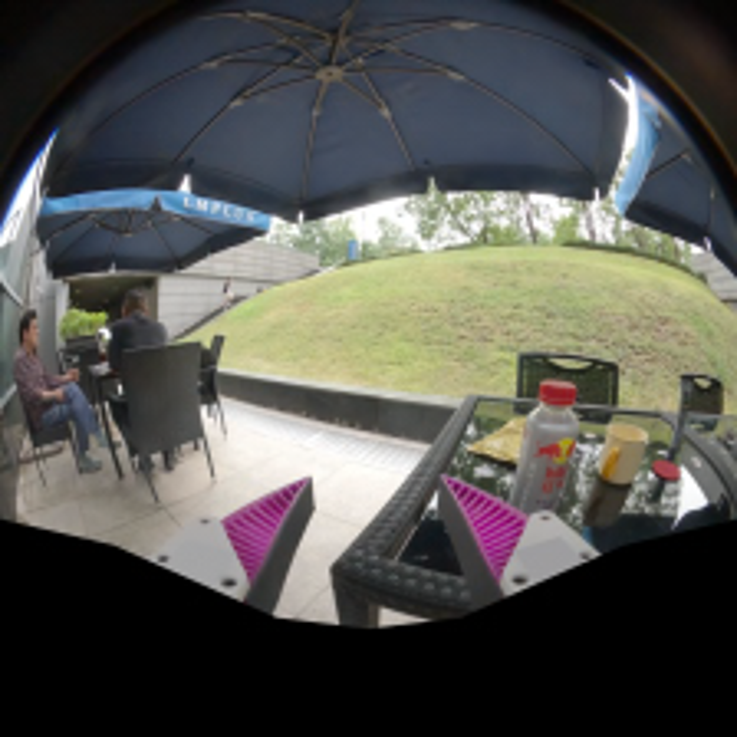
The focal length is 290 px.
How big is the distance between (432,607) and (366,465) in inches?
70.99

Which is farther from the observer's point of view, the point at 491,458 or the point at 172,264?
the point at 172,264

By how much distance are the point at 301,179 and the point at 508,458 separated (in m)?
2.411

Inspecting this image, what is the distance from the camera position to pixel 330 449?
2.158 meters

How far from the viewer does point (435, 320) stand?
3912 millimetres

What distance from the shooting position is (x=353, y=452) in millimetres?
2120

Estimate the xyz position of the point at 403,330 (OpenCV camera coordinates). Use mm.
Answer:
(471, -517, 3961)

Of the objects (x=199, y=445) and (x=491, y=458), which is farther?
(x=199, y=445)

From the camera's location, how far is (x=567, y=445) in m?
0.216

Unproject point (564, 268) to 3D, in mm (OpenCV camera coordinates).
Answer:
(3365, -1719, 3887)

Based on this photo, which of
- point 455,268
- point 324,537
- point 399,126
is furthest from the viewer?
point 455,268

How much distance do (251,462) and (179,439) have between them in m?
0.651

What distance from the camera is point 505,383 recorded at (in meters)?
2.795

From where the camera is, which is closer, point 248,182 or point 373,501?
point 373,501

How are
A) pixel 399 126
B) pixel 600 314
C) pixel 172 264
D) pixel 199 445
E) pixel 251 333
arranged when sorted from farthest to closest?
pixel 251 333 > pixel 172 264 > pixel 600 314 > pixel 199 445 > pixel 399 126

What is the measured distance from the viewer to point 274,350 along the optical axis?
15.027 ft

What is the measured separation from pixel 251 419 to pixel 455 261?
4410mm

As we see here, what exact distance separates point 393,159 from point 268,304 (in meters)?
5.062

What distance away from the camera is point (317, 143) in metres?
1.540

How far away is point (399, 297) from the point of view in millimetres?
4613

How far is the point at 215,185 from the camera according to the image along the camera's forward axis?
1533mm

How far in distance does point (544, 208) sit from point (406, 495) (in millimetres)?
5251

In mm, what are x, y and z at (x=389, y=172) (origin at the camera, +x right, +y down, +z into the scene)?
(158, -1481, 1816)
